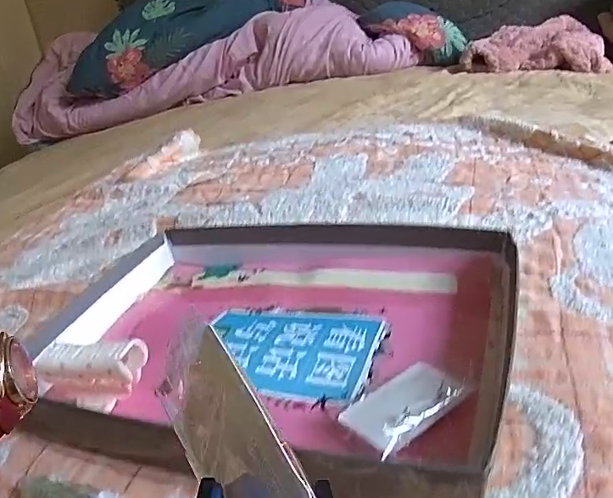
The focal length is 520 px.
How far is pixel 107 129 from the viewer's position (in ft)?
5.098

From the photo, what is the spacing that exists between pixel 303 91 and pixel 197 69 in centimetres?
38.0

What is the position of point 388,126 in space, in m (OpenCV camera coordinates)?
(0.129, -0.195, 0.800)

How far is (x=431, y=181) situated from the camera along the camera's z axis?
0.583 metres

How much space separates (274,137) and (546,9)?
4.638 ft

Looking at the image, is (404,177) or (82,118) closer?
(404,177)

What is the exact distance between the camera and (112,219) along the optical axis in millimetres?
629

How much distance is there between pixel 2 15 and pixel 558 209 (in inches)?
117.70

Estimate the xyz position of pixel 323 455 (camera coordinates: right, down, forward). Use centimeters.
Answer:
(0.7, 8.1, 19.6)

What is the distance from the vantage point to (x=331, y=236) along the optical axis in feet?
1.367

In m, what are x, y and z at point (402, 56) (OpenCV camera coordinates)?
(0.283, -0.578, 1.453)

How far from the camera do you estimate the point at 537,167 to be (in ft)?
1.935

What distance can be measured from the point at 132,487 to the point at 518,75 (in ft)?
4.269

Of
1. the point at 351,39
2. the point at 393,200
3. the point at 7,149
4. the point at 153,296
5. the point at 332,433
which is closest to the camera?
the point at 332,433

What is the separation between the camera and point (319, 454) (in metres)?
0.197

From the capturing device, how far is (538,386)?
0.260 metres

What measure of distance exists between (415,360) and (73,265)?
0.397 metres

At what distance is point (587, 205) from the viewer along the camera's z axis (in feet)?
1.560

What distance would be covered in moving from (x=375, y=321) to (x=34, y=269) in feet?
1.416

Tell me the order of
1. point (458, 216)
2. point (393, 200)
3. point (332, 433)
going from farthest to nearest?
point (393, 200) > point (458, 216) > point (332, 433)

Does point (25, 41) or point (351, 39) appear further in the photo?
point (25, 41)

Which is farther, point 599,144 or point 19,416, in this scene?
point 599,144

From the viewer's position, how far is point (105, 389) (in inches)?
11.51
